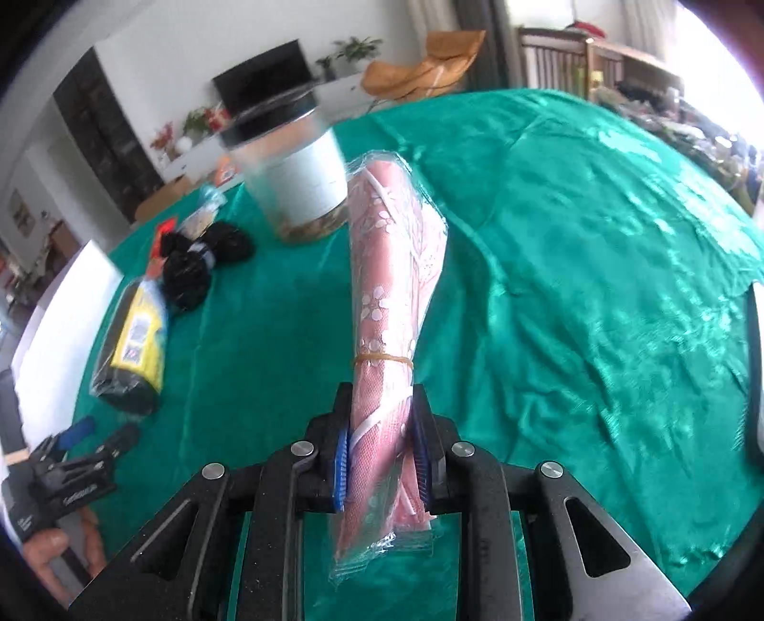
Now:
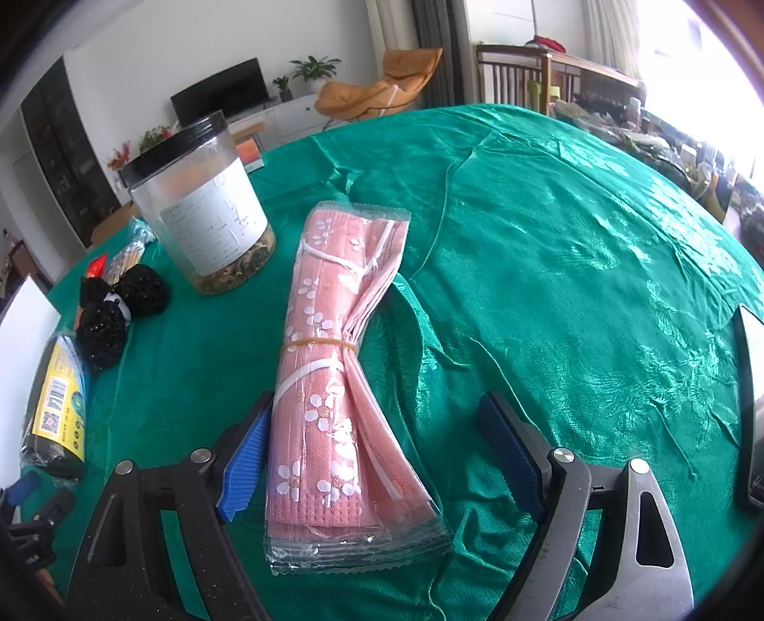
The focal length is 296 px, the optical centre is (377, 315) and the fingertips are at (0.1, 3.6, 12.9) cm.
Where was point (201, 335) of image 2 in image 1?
[290, 277]
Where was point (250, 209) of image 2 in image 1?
[337, 174]
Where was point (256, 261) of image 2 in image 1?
[341, 217]
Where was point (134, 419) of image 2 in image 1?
[223, 348]
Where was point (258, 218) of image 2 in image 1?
[342, 182]
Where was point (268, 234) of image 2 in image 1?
[349, 198]
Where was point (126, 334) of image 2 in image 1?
[210, 279]
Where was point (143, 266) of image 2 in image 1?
[223, 223]
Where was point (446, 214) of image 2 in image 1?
[502, 184]
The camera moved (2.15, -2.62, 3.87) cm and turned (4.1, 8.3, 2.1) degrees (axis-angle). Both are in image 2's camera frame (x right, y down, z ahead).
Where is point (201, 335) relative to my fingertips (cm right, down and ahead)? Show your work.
Match in image 1: (290, 277)
Lens distortion: too large to triangulate
Depth ~ 17.4 cm
Right of the camera ~ -11.9 cm
Down from the camera ~ 1.3 cm
From the fingertips = (right, down, depth) - fingertips = (-11.9, 1.3, 17.4) - (0.1, 3.6, 12.9) = (-12.0, -2.3, 4.5) cm
Between the fingers? no
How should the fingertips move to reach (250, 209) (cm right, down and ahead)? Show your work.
Match in image 1: (337, 174)
Lens distortion: too large to triangulate
Depth ~ 18.5 cm
Right of the camera ~ -9.0 cm
Down from the camera ~ -7.5 cm
From the fingertips = (right, down, depth) - fingertips = (-9.0, -7.5, 18.5) - (0.1, 3.6, 12.9) = (-9.1, -11.1, 5.6) cm
Between the fingers? no
